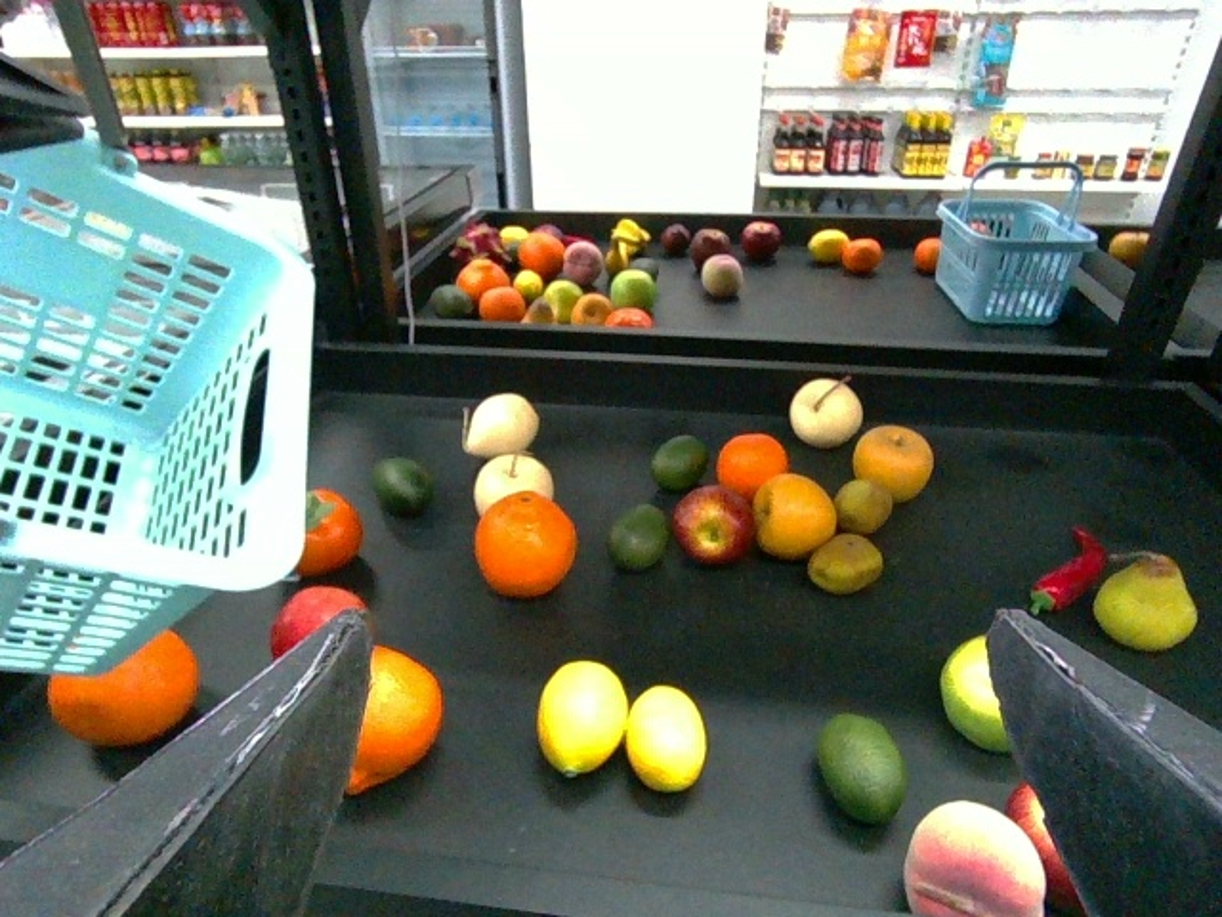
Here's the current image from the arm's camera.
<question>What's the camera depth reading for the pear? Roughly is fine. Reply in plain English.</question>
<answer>It's roughly 62cm from the lens.</answer>
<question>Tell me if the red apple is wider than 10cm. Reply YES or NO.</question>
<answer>NO</answer>
